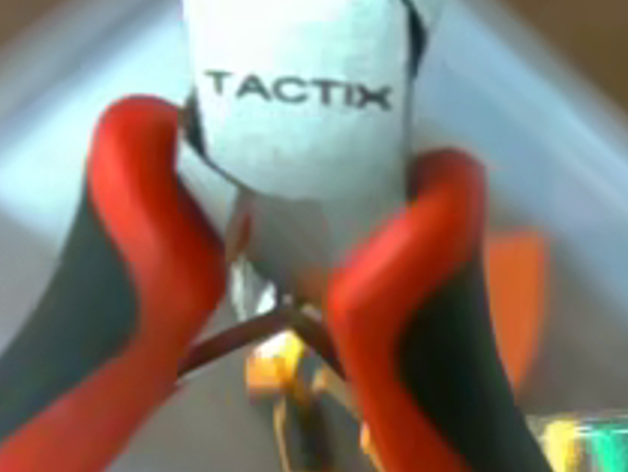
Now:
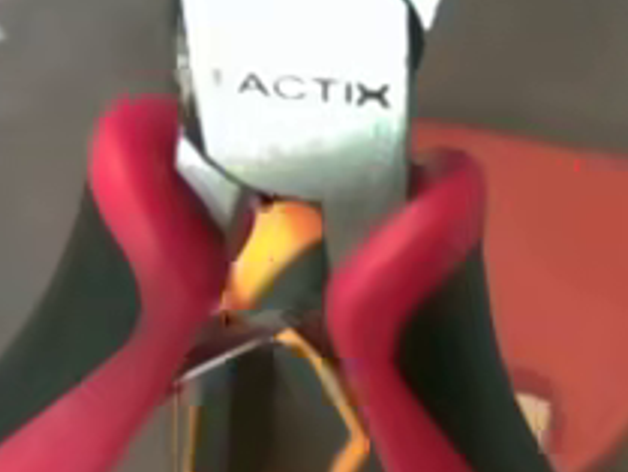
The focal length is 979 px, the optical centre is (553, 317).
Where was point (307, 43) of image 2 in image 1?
moved
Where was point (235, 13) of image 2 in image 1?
on the gripper
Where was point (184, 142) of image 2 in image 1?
on the gripper
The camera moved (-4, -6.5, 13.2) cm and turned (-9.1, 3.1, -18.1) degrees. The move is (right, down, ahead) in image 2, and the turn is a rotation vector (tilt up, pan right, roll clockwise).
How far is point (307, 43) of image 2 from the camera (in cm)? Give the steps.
In image 1: it moved, so can't triangulate
Depth ≈ 6.8 cm
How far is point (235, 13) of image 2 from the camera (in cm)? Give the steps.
In image 1: it moves with the camera, so can't triangulate
Depth ≈ 6.7 cm
